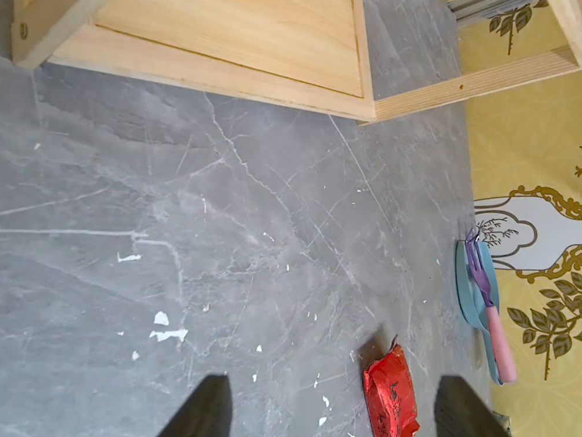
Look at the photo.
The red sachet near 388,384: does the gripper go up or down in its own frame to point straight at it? Go down.
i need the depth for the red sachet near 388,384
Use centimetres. It's 36.9 cm away.
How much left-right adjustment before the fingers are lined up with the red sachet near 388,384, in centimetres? Maybe 5.9 cm right.
